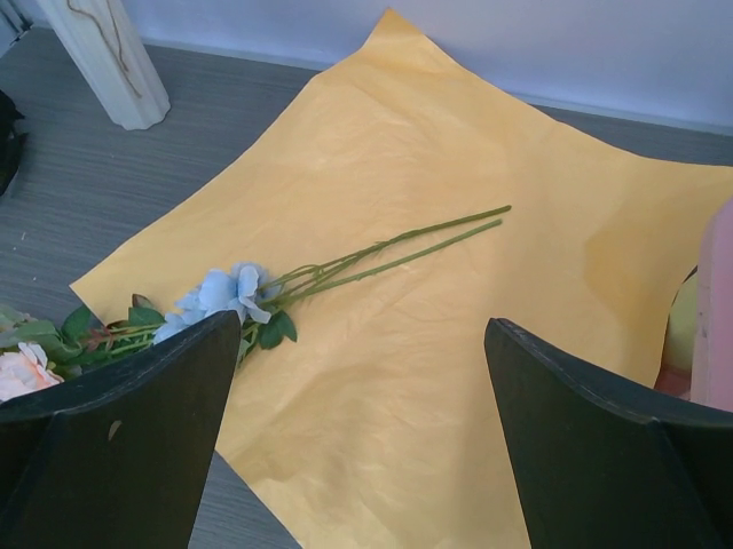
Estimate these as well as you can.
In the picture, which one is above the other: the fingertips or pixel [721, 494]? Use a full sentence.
In the picture, the fingertips are above pixel [721, 494].
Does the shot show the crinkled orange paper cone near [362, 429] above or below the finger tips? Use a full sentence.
The crinkled orange paper cone near [362, 429] appears below the finger tips in the shot.
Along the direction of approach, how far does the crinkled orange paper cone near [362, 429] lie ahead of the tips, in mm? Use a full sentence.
Counting only the direction the gripper points, the crinkled orange paper cone near [362, 429] is ahead of the jaw tips by 65 mm.
